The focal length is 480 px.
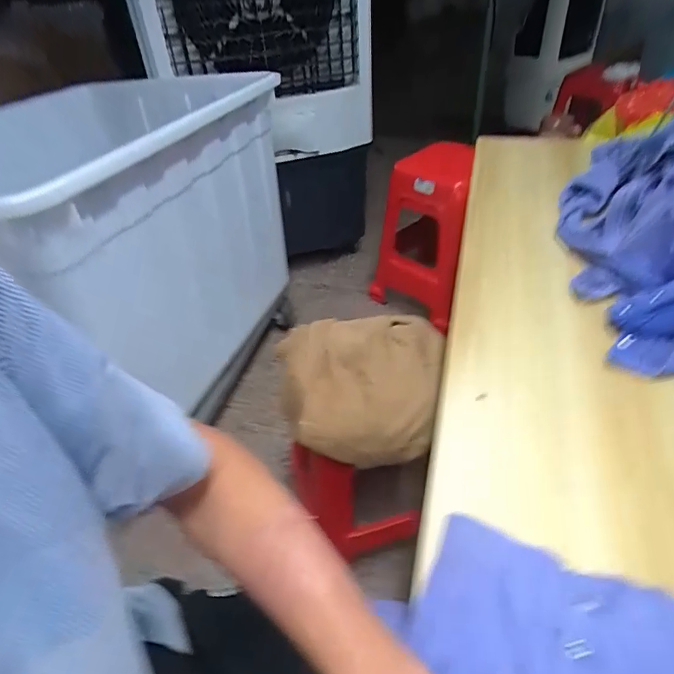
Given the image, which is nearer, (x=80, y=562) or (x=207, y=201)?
(x=80, y=562)

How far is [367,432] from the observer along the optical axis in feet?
2.720

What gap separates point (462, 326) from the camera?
825 mm

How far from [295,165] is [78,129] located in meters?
0.669

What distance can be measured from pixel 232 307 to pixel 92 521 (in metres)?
1.064

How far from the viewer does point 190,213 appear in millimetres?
1151

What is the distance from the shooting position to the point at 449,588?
0.404 metres

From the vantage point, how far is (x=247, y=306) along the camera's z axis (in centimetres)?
134.3

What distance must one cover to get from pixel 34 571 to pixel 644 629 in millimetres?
415

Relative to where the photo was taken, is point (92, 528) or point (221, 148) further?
point (221, 148)

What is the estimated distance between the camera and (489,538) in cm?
42.8

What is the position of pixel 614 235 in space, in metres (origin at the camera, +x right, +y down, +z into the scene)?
(0.428, -0.156, 0.744)

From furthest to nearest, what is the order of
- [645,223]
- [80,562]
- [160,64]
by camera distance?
[160,64]
[645,223]
[80,562]

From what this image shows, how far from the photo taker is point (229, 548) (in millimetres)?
364

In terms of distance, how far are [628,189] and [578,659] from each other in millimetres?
671

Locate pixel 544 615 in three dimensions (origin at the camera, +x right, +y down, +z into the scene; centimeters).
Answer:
(16.4, 22.0, 38.1)

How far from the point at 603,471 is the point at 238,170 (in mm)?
966

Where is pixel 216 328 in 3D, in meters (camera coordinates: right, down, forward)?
(-0.330, -0.023, 1.321)

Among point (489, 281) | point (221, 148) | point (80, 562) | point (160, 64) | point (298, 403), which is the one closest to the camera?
point (80, 562)

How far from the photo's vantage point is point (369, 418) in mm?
859

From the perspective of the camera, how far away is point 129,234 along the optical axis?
113.5 centimetres

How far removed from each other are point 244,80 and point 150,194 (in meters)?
0.722

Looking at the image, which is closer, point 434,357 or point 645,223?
point 645,223
